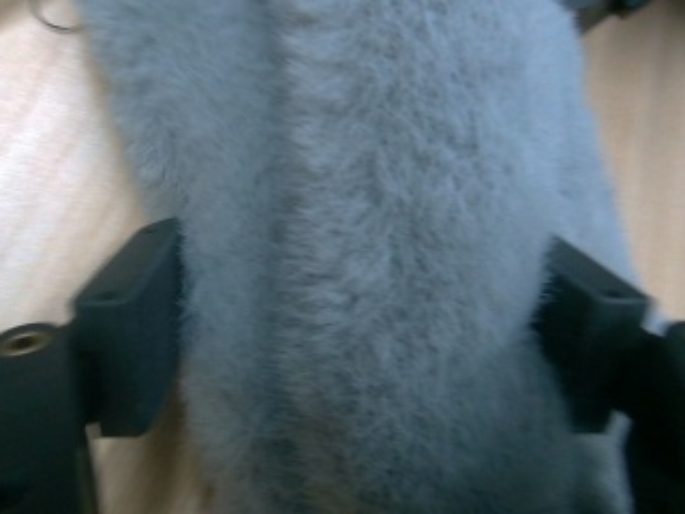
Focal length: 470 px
Question: Give me the depth of the point at column 450, row 118. (Unit: mm) Leave out the unit.
Answer: 83

Question: How far apart, point to point, are the point at column 450, row 118 and the point at column 572, row 446? (Unit: mm) Leave out the unit.
Answer: 61

Question: Tell me the distance from the camera to the point at column 572, row 446. (Unit: mm) Leave out the unit.
Answer: 84

Question: Looking at this photo, what's the depth of the point at column 161, row 165? (Unit: mm) Leave out the unit.
Answer: 92

Question: What's the camera depth reading for the point at column 159, row 382? (Unit: mm) Leave out the unit.
Answer: 75

Question: What's the distance from my viewpoint to the point at column 339, row 268? (Unit: mm) Leave out the unit.
Answer: 79

Question: Guess how far the point at column 210, row 482 is from the lens. (Unit: mm) Leave out the unit.
Answer: 82

Question: How far away from the viewer does the point at column 18, row 163 sit? (Unit: mm) Leave out the unit.
Answer: 96

